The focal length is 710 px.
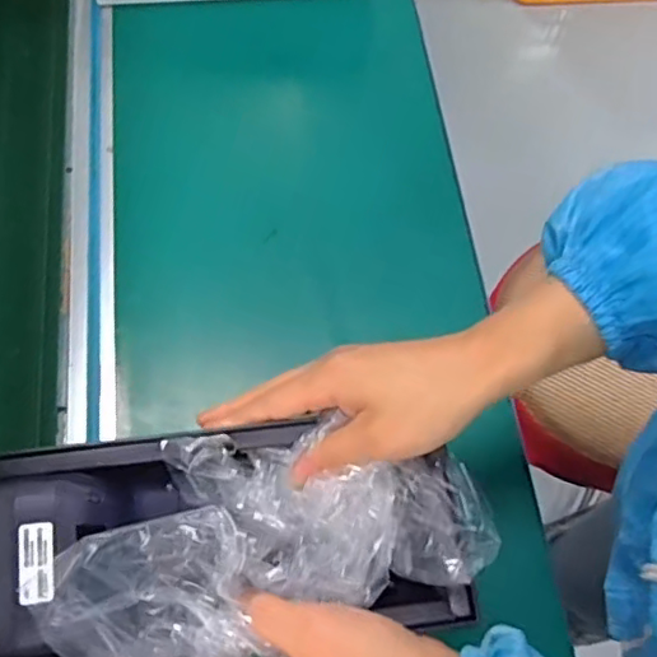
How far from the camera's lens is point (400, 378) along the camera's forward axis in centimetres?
36.7

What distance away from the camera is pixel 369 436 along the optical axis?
1.205ft

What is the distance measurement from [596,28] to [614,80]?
129mm

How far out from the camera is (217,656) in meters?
0.347

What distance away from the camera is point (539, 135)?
1718 millimetres

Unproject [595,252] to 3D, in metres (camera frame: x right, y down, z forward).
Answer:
(0.128, -0.038, 0.364)

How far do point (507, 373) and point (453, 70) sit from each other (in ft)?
4.786

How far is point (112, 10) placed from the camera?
675mm

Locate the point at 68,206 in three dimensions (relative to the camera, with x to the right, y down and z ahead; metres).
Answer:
(-0.232, -0.108, 0.604)

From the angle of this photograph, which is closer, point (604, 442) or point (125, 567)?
point (125, 567)

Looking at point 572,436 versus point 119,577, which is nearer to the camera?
point 119,577

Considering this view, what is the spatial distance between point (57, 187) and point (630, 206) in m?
0.465

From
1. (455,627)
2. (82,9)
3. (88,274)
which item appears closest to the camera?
(455,627)

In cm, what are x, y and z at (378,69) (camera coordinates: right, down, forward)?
(5.2, -28.5, 77.6)

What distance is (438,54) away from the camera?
5.414ft

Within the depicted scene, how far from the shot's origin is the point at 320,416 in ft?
1.277

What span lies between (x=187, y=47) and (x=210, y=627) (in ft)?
1.889

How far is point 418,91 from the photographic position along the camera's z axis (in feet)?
2.628

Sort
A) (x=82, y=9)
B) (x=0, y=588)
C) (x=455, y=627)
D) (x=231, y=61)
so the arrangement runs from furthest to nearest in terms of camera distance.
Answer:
1. (x=231, y=61)
2. (x=82, y=9)
3. (x=455, y=627)
4. (x=0, y=588)

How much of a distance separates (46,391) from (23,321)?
6.4 centimetres

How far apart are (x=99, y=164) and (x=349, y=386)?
37.0 cm

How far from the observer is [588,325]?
0.363 meters
